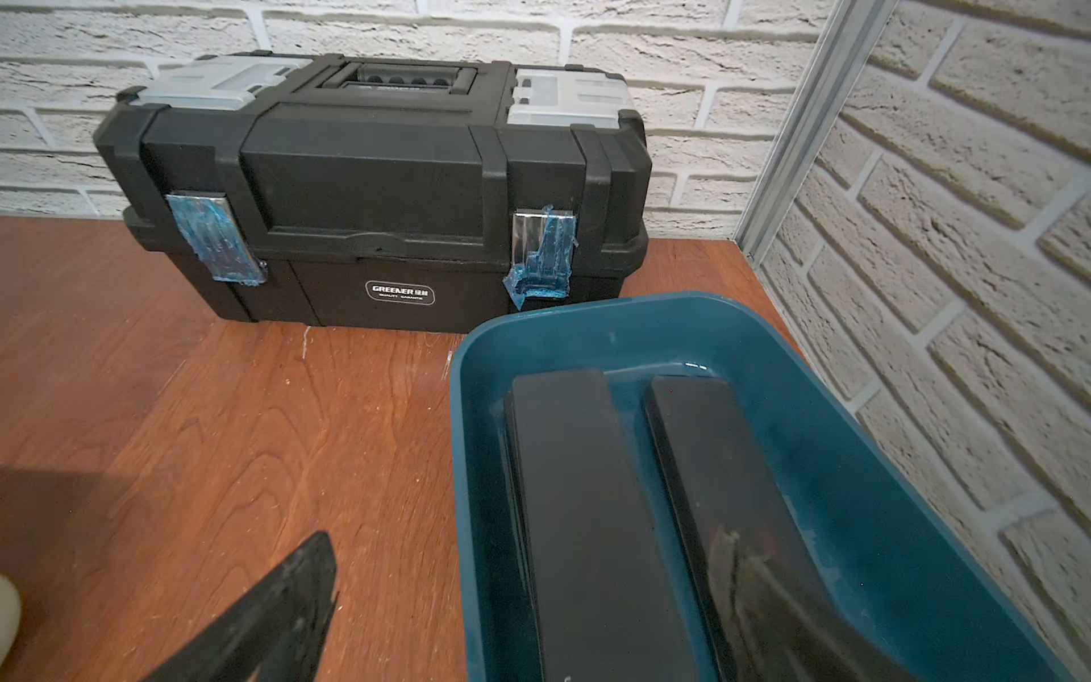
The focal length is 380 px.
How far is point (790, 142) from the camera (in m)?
0.423
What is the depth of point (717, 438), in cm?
28.5
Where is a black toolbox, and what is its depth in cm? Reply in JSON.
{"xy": [371, 188], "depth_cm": 25.9}
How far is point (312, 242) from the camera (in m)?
0.284
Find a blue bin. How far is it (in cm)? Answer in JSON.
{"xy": [886, 530], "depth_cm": 22.8}
